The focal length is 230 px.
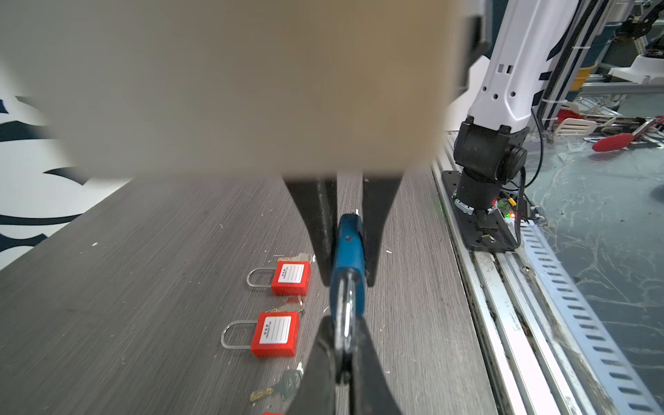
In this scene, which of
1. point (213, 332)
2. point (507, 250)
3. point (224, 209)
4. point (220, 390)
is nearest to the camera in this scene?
point (220, 390)

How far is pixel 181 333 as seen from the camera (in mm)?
280

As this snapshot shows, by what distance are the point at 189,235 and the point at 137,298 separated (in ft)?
0.369

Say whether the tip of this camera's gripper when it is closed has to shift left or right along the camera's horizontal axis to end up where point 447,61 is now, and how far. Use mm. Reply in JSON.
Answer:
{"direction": "right", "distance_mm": 16}

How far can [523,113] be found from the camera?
30.3 centimetres

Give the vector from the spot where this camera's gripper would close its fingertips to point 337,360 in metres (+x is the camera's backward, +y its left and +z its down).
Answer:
(0.023, 0.000, -0.005)

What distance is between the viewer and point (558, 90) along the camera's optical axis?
0.557 m

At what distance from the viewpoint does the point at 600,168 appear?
18.86 inches

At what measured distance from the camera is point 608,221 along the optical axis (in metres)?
0.372

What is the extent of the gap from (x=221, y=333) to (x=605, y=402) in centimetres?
39.0

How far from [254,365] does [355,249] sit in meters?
0.234

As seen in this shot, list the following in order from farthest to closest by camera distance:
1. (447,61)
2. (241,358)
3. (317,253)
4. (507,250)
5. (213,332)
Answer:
(507,250) > (213,332) > (241,358) > (317,253) > (447,61)

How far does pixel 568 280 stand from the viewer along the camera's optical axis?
30.1 centimetres

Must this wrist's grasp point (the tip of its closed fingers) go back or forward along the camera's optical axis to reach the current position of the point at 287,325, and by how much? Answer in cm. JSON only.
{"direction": "forward", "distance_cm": 16.7}

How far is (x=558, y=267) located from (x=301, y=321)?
350mm

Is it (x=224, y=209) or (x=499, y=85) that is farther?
(x=224, y=209)

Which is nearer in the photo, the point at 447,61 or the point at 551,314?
the point at 447,61

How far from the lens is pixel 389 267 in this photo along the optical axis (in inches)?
13.25

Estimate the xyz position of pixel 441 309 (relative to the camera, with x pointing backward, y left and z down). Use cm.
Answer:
(-28.8, -12.5, 12.9)

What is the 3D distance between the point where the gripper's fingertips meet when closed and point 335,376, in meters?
0.026

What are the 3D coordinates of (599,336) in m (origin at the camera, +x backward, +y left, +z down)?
(-0.251, -0.281, 0.141)

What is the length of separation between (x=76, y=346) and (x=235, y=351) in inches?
7.71

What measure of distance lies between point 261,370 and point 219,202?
0.325 metres

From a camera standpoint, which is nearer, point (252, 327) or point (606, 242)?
point (252, 327)

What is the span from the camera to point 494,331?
26.5 cm

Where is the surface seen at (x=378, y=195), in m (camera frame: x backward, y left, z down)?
(-0.091, -0.015, -0.001)

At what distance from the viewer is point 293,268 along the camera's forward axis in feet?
1.047
